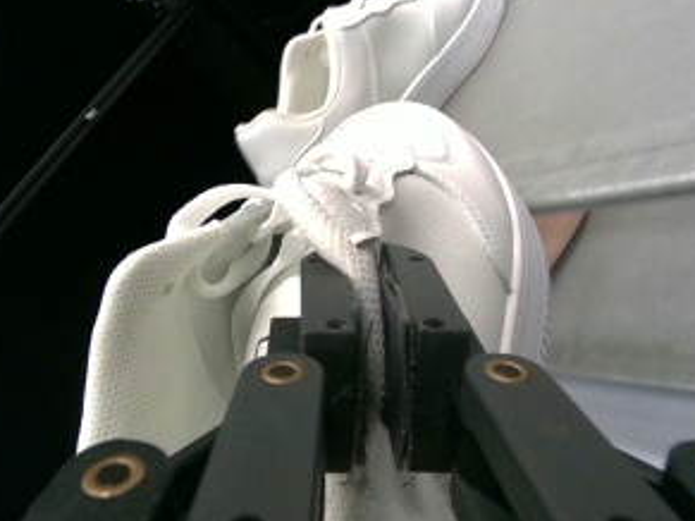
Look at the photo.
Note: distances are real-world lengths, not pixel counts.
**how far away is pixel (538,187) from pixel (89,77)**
The distance is about 121.4cm.

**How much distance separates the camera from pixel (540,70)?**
32.3cm from the camera.

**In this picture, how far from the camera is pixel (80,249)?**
114.6cm from the camera.

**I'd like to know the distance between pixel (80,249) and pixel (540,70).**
Around 110.3cm.

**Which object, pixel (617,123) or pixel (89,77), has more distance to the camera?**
Pixel (89,77) is the farther one.

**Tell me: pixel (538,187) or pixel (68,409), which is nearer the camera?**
That would be pixel (538,187).

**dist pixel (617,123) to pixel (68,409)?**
About 123.4cm, straight-line.

